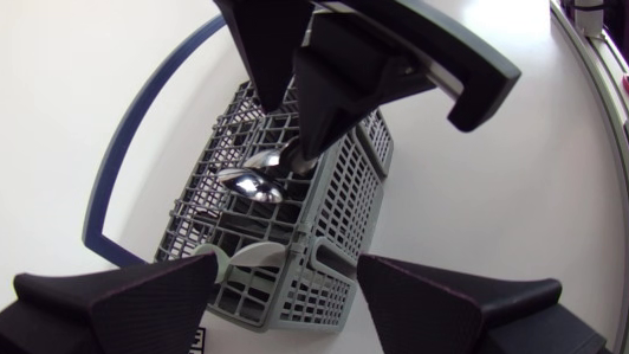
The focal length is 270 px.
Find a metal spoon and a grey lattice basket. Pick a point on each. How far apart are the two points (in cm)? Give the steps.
Metal spoon: pixel (245, 181), depth: about 14.3 cm
Grey lattice basket: pixel (297, 295), depth: about 15.8 cm
Difference across the image: about 7.5 cm
Depth difference = 15.8 - 14.3 = 1.5 cm
Distance = sqrt(difference across the image^2 + depth difference^2) = sqrt(7.5^2 + 1.5^2) = 7.6 cm
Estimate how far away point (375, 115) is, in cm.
23.1
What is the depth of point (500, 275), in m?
0.16
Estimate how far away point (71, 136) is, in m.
0.48
